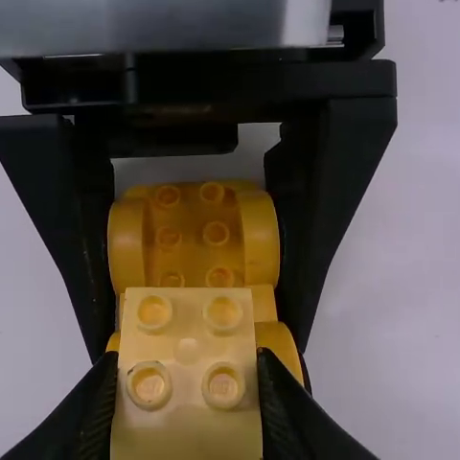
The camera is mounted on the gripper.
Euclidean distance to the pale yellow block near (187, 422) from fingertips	0.016 m.
